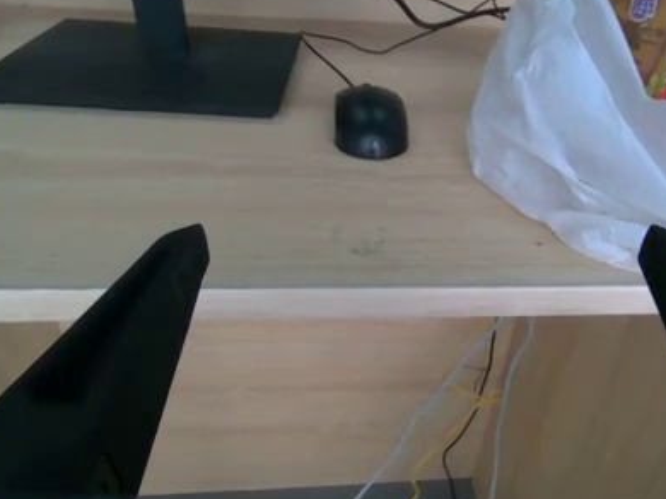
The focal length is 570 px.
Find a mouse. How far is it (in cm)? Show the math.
Location: (371, 110)
Endpoints: (337, 122), (407, 122)
Size in the image = 407 - 337 = 70 px
Physical size ~ 4.8 cm
Distance from the camera = focal length * physical size / size in the image = 570 * 4.8 / 70 = 39.1 cm
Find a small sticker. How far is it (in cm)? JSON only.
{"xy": [644, 5], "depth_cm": 33.4}
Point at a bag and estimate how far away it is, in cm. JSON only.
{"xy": [610, 161], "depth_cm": 29.3}
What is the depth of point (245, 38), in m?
0.52
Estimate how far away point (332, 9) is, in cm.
63.6
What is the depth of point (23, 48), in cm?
46.4
